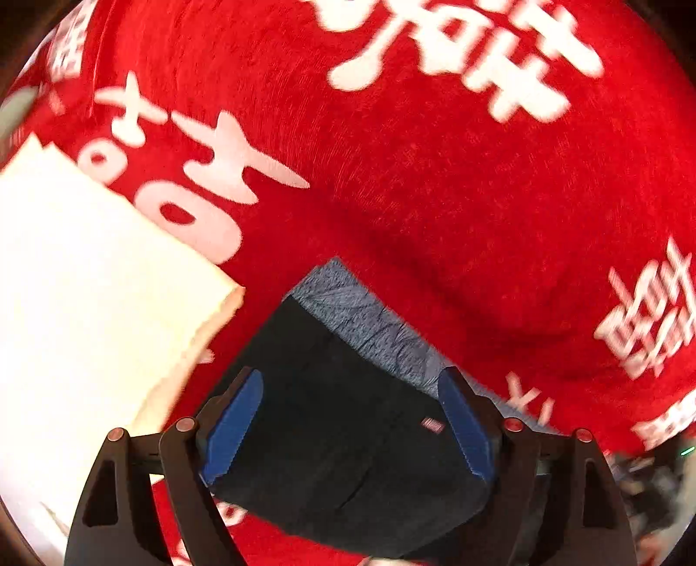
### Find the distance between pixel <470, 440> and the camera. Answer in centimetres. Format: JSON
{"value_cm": 7.8}

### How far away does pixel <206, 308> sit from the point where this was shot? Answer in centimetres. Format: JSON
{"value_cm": 19.2}

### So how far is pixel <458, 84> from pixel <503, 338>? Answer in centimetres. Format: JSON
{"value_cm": 22.0}

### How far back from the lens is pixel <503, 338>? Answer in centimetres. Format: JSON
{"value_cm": 23.0}

